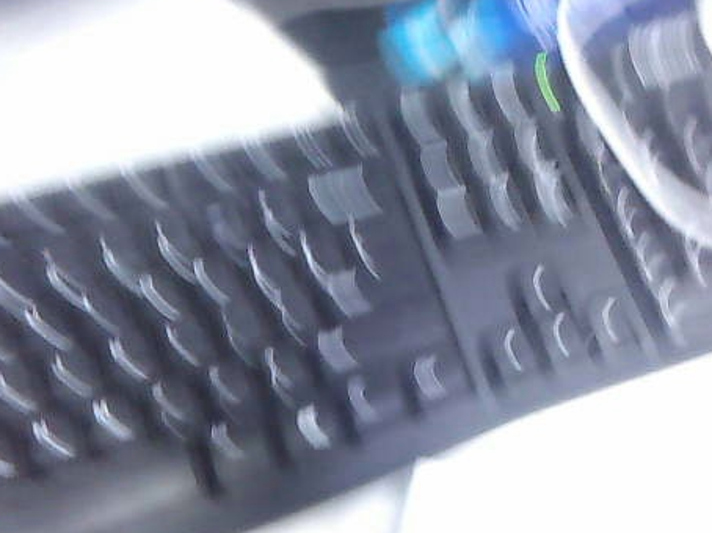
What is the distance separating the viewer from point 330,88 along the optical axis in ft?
1.04

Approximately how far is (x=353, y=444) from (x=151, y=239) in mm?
102

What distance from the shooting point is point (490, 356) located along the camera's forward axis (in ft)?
0.80

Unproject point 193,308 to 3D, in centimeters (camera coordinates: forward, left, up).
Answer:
(24.7, 5.6, -1.4)

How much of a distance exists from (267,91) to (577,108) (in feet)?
0.44

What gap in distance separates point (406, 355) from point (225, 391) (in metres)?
0.06

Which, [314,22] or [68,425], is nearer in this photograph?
[68,425]

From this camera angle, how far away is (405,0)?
32.8cm

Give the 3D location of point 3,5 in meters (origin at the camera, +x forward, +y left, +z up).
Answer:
(0.350, 0.170, 0.126)

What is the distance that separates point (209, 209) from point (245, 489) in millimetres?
100

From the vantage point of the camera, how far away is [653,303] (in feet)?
0.83

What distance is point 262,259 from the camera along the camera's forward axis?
0.832ft

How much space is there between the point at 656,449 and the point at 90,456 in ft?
0.63

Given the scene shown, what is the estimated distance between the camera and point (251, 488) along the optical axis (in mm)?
228

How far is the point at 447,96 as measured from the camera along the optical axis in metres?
0.28

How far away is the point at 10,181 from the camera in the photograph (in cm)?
30.1

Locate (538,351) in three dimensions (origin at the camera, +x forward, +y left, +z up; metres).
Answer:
(0.245, -0.063, -0.030)

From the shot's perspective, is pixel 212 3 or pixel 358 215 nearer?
pixel 358 215

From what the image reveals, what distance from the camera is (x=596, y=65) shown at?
28.9 cm

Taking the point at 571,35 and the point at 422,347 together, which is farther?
the point at 571,35

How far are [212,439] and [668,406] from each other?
16.3 centimetres
